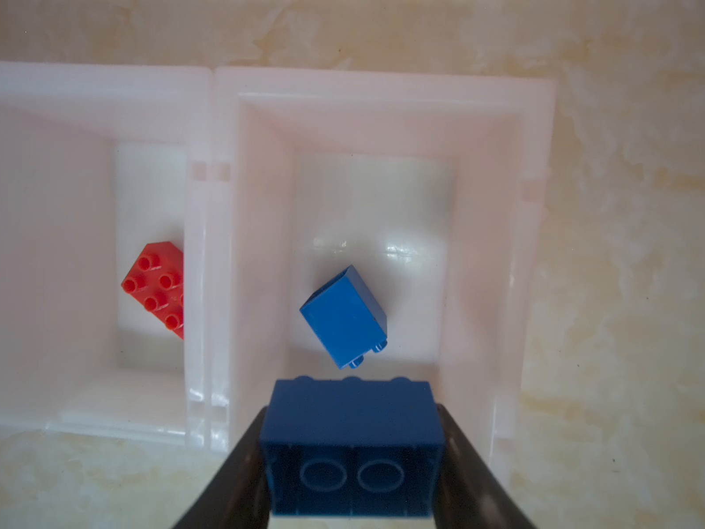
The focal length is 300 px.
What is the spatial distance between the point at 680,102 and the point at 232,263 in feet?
0.822

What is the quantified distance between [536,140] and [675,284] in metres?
0.157

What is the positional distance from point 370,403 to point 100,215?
203 millimetres

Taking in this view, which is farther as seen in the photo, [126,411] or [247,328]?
[126,411]

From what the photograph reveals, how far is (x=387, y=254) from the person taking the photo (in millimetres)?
186

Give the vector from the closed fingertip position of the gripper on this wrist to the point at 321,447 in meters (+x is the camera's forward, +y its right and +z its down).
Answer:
(-0.023, -0.006, -0.006)

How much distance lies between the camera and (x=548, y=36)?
165mm

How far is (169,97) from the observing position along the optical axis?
109mm

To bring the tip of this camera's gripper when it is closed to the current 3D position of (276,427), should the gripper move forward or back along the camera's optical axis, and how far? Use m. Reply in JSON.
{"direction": "back", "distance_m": 0.022}

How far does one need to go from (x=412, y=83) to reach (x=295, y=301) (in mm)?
135

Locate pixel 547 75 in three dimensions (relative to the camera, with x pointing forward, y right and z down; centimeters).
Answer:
(16.7, 11.2, -10.2)

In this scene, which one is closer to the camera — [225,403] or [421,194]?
[225,403]

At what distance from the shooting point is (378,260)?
7.34 inches

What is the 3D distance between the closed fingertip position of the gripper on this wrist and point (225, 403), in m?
0.055

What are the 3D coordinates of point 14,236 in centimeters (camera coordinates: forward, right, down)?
(14.1, -16.3, -1.3)

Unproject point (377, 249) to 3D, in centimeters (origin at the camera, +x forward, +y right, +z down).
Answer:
(18.6, 1.6, -0.9)

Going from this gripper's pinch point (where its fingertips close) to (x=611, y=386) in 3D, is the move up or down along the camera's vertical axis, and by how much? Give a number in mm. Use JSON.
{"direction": "down", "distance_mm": 24}

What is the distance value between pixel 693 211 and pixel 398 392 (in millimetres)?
212

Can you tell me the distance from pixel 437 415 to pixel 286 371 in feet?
0.464

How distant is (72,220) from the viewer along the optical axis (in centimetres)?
16.6

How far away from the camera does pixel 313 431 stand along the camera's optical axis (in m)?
0.074

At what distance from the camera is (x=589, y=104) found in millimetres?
168

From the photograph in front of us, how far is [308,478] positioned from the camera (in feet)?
0.255

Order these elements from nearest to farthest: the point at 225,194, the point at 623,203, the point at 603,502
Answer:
the point at 225,194
the point at 623,203
the point at 603,502

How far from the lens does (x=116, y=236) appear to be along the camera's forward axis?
0.196 metres

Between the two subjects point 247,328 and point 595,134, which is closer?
point 247,328

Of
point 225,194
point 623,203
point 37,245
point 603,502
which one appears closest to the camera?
point 225,194
